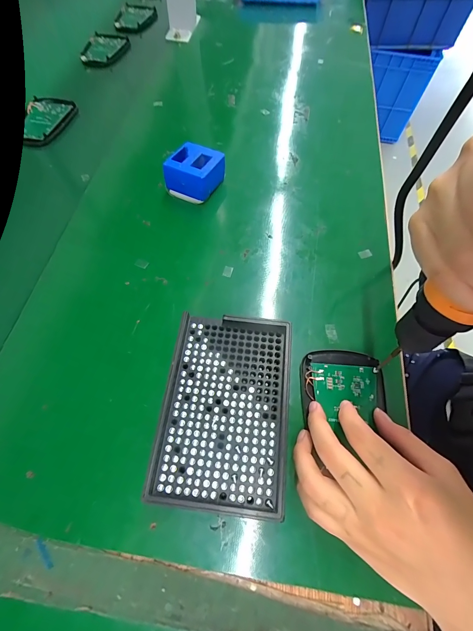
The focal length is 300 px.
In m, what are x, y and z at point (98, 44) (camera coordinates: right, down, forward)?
(-0.229, -0.450, 0.494)

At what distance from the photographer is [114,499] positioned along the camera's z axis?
0.675ft

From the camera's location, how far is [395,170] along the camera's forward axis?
4.852 ft

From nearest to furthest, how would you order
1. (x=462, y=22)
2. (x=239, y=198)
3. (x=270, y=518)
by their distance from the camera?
(x=270, y=518), (x=239, y=198), (x=462, y=22)

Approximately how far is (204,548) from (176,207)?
1.024 ft

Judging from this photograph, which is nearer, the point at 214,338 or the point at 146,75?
the point at 214,338

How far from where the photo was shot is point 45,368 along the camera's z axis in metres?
0.252

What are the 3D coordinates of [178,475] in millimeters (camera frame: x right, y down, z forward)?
(-39, 108, 201)

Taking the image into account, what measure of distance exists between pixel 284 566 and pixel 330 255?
256 mm

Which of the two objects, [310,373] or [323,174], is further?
[323,174]

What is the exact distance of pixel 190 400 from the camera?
0.223 m

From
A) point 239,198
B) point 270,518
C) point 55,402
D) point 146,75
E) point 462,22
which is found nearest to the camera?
point 270,518

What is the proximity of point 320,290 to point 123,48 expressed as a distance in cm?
53.5

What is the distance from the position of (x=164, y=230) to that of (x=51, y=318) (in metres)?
0.139

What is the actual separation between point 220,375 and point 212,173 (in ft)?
0.704

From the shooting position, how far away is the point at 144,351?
0.258m

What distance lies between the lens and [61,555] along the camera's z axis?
19.3cm

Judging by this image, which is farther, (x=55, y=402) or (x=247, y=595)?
(x=55, y=402)

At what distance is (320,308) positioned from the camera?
10.80 inches

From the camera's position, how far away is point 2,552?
194 millimetres

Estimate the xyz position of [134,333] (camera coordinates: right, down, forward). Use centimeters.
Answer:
(-9.1, 1.6, 26.5)

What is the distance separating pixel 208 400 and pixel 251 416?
1.32 inches

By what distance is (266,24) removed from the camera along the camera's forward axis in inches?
22.10
